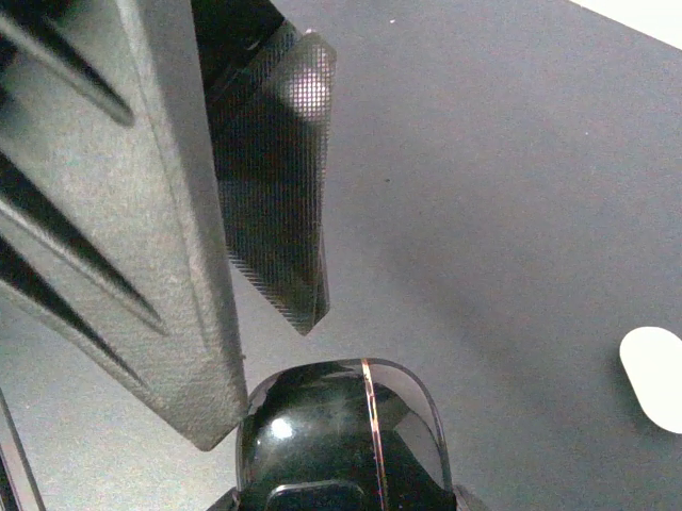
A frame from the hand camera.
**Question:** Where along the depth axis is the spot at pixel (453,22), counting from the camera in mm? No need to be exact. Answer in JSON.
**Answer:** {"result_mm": 549}

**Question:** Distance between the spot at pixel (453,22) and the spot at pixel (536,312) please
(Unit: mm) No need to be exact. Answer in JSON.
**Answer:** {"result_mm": 384}

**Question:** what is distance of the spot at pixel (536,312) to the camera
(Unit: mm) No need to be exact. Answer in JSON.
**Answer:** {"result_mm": 336}

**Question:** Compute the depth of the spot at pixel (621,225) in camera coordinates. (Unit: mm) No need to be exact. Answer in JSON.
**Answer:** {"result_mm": 375}

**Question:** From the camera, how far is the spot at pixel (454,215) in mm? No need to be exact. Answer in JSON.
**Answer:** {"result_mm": 389}

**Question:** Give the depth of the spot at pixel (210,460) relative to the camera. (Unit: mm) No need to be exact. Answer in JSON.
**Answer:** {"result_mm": 291}

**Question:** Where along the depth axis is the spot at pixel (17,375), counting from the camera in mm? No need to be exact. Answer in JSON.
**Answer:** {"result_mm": 329}

